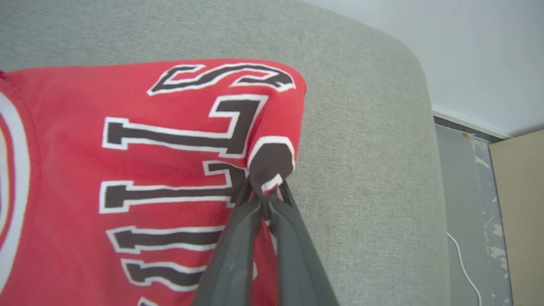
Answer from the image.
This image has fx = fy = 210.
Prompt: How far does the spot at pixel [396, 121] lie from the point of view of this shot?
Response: 25.5 centimeters.

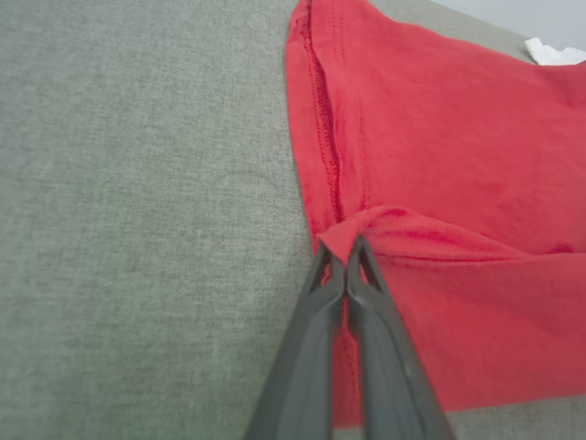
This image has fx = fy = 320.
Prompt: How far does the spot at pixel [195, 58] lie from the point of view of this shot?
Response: 15.1 centimeters.

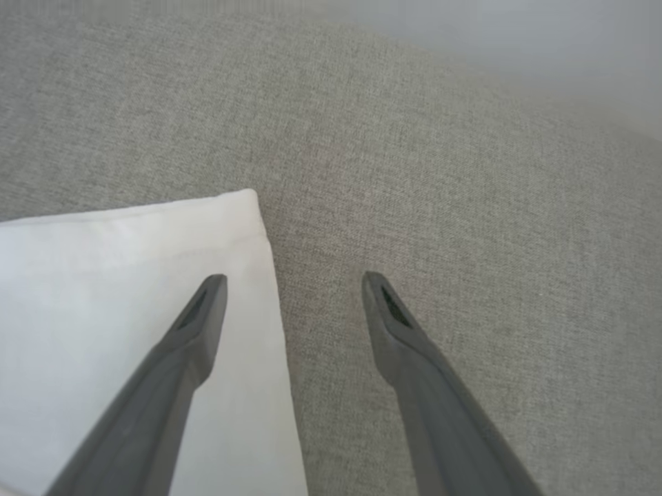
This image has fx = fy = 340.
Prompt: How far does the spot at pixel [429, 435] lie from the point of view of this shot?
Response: 6.4 centimeters.

